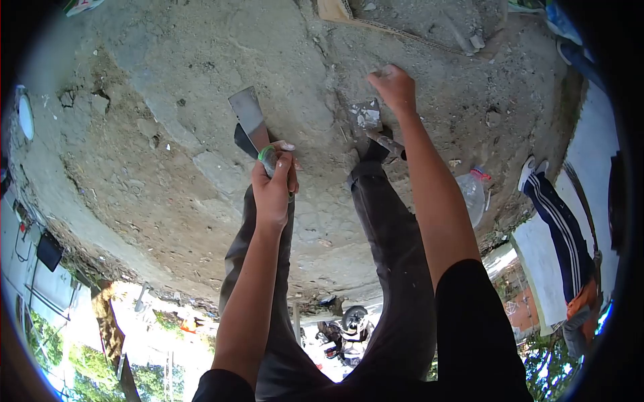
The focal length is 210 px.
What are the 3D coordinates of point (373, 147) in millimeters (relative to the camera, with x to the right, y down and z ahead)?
(222, -194, 684)

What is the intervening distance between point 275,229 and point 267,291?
3.97 inches

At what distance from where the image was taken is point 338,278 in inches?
57.02

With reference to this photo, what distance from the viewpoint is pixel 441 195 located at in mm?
242

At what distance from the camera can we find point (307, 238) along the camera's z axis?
100.1 centimetres

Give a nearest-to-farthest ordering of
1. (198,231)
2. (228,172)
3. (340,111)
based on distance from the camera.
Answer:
1. (340,111)
2. (228,172)
3. (198,231)

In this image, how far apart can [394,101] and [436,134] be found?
1.556ft

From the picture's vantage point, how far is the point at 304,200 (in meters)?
0.81

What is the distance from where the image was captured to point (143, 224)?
87.3cm

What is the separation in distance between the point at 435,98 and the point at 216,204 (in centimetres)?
94.1

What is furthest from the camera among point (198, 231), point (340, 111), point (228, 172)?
point (198, 231)

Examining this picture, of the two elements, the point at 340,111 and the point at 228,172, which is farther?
the point at 228,172

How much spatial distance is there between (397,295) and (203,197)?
2.469 ft

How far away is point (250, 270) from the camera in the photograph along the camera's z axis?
28.7 centimetres

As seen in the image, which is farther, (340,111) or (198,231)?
(198,231)

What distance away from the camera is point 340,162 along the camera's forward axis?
70.6 cm

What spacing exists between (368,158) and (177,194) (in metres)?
0.79

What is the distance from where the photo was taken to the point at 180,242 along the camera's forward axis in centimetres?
103.8

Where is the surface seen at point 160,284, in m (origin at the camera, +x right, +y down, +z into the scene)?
(-1.451, 0.791, 1.485)

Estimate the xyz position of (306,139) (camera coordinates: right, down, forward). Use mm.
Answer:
(-14, -200, 626)

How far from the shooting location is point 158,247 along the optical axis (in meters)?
1.06

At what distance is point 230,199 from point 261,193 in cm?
53.6

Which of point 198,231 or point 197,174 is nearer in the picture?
point 197,174
